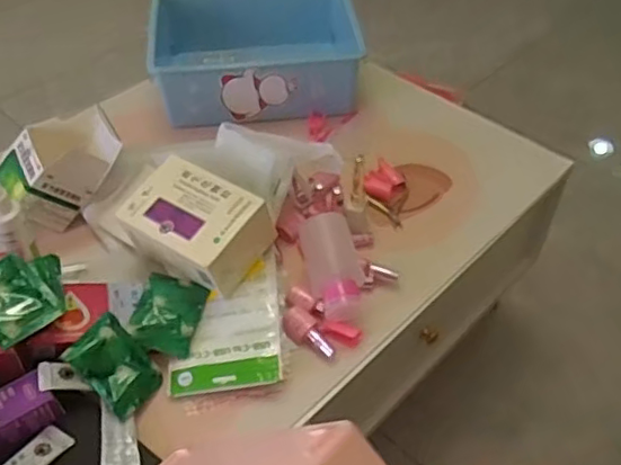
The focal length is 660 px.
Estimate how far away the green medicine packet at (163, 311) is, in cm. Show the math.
Opposite edges: (177, 278), (152, 352)
Real span ≈ 8.5 cm
Span in the image = √((177 - 152)² + (352 - 278)²) = 78 px
Depth = focal length · real span / span in the image = 660 · 8.5 / 78 = 71.9 cm
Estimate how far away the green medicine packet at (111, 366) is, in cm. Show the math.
Opposite edges: (83, 334), (149, 400)
Real span ≈ 9.3 cm
Span in the image = √((149 - 83)² + (400 - 334)²) = 93 px
Depth = focal length · real span / span in the image = 660 · 9.3 / 93 = 66.0 cm
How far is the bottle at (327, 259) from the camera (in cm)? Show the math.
Opposite edges: (321, 212), (347, 319)
Real span ≈ 12.3 cm
Span in the image = √((347 - 321)² + (319 - 212)²) = 110 px
Depth = focal length · real span / span in the image = 660 · 12.3 / 110 = 73.8 cm
